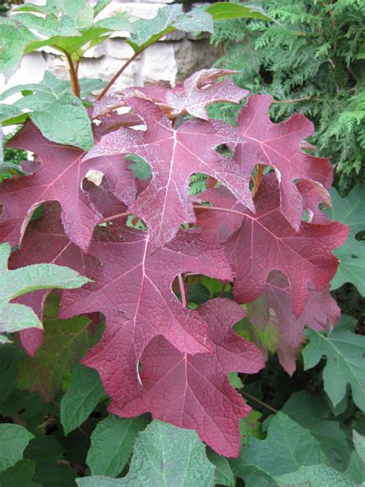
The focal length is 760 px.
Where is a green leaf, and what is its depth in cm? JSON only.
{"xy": [164, 461], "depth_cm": 68.9}
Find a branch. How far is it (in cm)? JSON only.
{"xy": [73, 75], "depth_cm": 86.4}
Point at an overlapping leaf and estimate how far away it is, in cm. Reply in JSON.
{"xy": [141, 300], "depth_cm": 76.6}
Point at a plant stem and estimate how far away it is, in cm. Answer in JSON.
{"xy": [119, 73], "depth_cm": 91.3}
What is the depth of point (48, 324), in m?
0.90
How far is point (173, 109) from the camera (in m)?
0.80
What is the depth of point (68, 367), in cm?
90.6
